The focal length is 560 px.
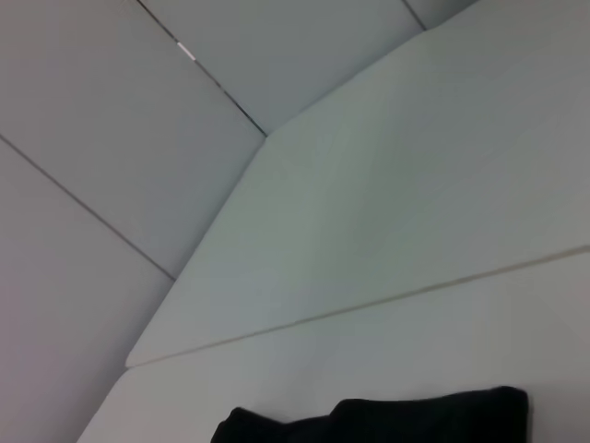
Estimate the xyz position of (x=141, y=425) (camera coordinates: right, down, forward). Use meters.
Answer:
(-0.182, 0.232, 0.646)

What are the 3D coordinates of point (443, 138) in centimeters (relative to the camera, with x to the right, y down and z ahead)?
(15.4, -9.0, 59.9)

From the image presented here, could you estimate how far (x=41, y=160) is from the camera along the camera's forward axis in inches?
33.66

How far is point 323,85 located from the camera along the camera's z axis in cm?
104.1

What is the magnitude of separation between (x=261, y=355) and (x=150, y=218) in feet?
1.57

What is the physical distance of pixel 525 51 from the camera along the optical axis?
1.993 feet

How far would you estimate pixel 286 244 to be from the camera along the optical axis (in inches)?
27.84

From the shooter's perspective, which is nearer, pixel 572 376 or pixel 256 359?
pixel 572 376

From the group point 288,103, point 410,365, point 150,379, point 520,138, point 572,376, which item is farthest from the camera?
point 288,103

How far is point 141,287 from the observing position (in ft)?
3.03

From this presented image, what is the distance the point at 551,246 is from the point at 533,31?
35.1 cm

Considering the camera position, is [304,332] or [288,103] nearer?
[304,332]

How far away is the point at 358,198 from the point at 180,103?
1.746ft

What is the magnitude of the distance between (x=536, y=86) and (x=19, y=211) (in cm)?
70.3

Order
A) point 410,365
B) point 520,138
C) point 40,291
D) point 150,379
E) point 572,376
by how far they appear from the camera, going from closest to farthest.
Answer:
1. point 572,376
2. point 410,365
3. point 520,138
4. point 150,379
5. point 40,291

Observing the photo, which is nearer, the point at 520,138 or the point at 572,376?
the point at 572,376

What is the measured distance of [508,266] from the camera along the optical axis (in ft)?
1.29

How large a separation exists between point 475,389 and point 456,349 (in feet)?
0.12

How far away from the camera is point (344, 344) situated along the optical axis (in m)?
0.47

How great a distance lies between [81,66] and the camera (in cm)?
92.6

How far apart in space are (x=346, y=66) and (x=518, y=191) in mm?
614

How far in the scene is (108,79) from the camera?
955 millimetres

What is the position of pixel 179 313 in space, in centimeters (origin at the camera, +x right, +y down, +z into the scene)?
(-17.7, 13.2, 81.9)
